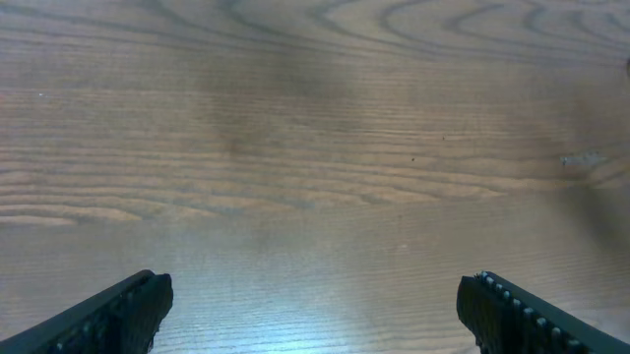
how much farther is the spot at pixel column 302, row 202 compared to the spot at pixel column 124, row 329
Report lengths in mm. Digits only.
295

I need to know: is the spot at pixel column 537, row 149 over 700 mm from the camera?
no

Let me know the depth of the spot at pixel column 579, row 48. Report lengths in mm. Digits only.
497

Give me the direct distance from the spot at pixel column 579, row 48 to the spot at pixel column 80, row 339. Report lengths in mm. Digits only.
674

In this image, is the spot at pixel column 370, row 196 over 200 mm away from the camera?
yes

